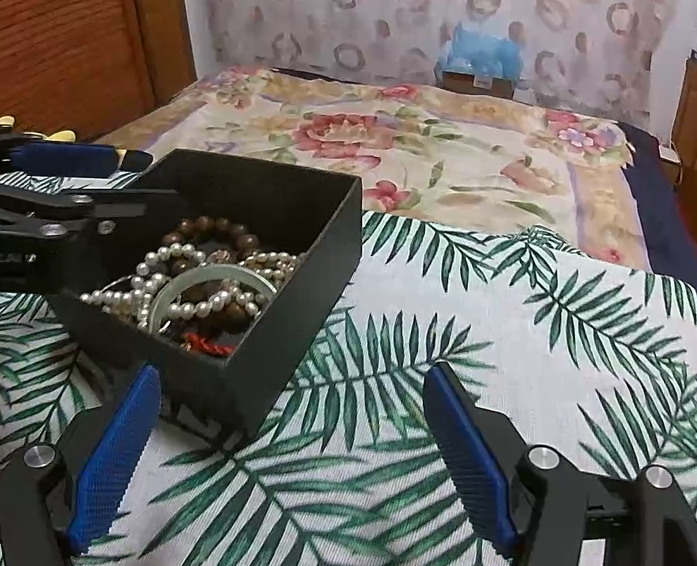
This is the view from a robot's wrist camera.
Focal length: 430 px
Let me check the distance from the point at <359, 380> to the floral bedspread at <421, 151>. I need it in mm. No need to be exact. Format: JSON
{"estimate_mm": 873}
dist the box at <294, 318> to the point at <386, 134>? I need it in mm. No need to be exact. Format: JSON
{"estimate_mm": 956}
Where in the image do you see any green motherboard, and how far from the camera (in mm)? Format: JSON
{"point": null, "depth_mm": null}
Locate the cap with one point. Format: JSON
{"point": null}
